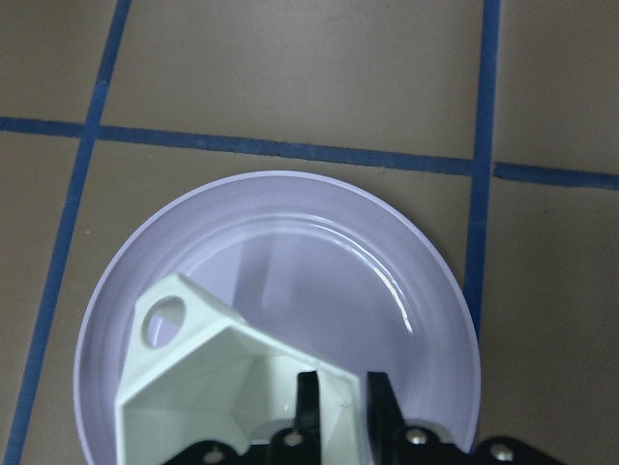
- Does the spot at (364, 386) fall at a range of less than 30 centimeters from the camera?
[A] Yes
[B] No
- A
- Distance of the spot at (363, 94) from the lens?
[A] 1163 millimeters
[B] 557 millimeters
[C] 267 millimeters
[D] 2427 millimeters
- C
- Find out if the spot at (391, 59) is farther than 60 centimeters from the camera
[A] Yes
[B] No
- B
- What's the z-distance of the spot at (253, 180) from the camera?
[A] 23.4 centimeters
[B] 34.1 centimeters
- A
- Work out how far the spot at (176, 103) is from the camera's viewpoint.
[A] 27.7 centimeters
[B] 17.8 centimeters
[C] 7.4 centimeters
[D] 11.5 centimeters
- A
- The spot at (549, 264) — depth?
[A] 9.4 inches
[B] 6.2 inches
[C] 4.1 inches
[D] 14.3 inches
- A
